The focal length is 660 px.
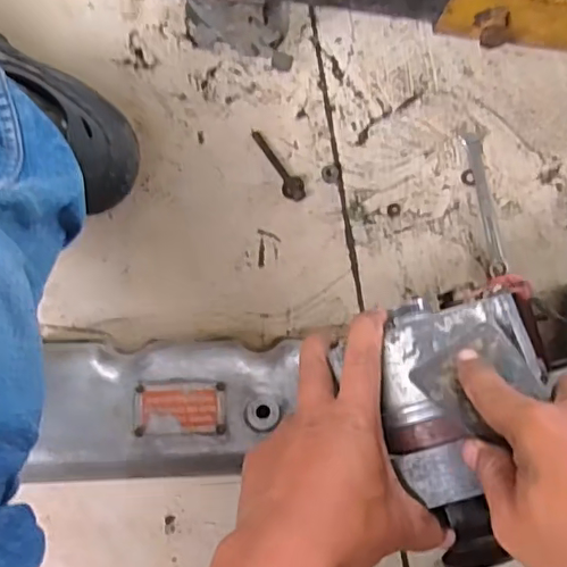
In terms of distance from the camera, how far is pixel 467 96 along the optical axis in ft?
2.108

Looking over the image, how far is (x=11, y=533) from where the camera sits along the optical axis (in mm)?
328

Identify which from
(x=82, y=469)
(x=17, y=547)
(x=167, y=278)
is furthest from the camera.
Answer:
(x=167, y=278)

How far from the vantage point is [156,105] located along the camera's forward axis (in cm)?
61.8

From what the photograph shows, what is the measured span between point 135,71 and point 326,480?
44.8 centimetres

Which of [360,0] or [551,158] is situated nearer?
[360,0]

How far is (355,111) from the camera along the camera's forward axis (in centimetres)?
63.2

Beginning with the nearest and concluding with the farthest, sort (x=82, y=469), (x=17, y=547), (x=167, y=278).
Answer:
(x=17, y=547) < (x=82, y=469) < (x=167, y=278)

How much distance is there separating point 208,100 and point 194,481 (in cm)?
34.8

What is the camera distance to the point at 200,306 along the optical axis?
23.38 inches

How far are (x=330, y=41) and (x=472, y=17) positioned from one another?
167mm

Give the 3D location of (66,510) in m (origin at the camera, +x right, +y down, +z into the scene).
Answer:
(-0.182, 0.191, 0.558)

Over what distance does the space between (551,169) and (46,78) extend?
0.470 meters

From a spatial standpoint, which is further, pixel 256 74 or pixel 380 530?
pixel 256 74

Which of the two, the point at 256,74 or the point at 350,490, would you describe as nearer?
the point at 350,490

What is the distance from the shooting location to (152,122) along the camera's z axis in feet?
2.017

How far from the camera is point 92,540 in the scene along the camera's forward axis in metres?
0.560

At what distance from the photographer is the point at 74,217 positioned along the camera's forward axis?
0.475 meters

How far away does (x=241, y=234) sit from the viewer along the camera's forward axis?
60.8cm

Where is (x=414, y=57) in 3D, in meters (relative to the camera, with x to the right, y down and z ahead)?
(0.129, -0.223, 0.644)

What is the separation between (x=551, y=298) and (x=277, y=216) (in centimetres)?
26.5

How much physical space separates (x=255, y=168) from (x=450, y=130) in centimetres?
19.5

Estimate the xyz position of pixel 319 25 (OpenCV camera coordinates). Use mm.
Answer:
(36, -253, 642)
